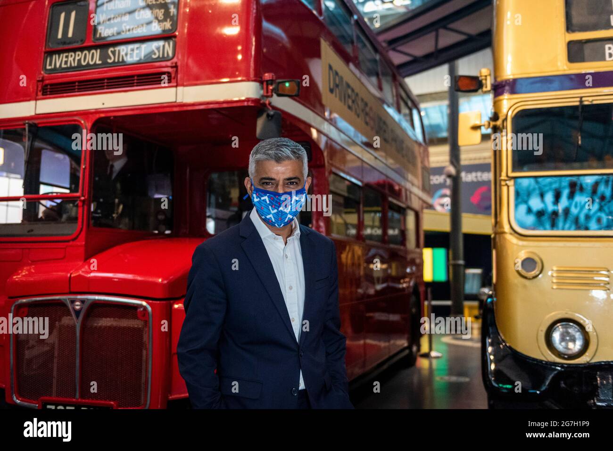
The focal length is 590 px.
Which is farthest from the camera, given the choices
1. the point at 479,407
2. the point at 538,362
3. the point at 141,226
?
the point at 479,407

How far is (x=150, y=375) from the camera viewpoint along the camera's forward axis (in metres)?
3.95

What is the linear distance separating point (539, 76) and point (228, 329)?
131 inches

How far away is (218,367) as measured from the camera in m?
2.34

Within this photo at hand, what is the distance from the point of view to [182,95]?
436 cm

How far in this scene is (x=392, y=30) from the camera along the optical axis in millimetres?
13797

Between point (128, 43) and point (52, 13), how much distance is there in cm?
86

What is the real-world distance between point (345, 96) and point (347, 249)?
159cm

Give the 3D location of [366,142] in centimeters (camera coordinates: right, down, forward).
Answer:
(69, -97, 685)

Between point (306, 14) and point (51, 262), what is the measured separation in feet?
9.72

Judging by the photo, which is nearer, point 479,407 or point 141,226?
point 141,226

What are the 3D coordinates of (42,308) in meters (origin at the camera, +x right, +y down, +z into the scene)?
(-1.91, 0.60, 4.25)

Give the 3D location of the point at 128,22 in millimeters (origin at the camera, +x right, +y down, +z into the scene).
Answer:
(-1379, -1571, 4566)

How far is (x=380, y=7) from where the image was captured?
711 inches

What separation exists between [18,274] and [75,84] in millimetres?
1539

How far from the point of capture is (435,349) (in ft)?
37.7

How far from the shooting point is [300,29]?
197 inches

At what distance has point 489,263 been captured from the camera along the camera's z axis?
1938 cm

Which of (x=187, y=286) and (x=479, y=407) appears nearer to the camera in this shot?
(x=187, y=286)

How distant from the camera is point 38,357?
424 centimetres

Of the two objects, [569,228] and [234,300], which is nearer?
[234,300]

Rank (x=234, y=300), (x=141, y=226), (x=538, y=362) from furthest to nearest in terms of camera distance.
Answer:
(x=141, y=226) > (x=538, y=362) > (x=234, y=300)

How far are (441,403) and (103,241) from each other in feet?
14.2
